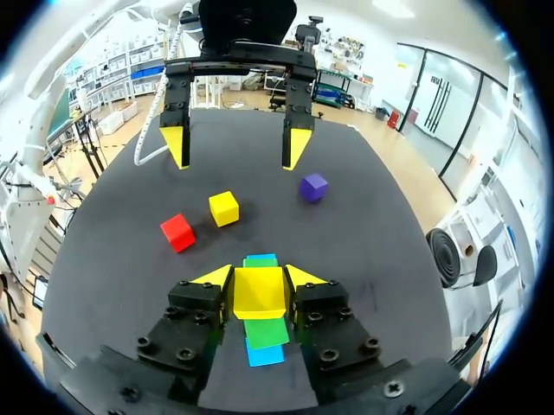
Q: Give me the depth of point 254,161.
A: 34.2 cm, roughly.
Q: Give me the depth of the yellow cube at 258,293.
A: 9.8 cm, roughly.
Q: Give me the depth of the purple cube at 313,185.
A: 27.0 cm, roughly.
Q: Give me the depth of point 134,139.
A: 37.1 cm, roughly.
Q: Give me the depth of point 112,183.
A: 26.3 cm, roughly.
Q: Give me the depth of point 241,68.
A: 13.3 cm, roughly.
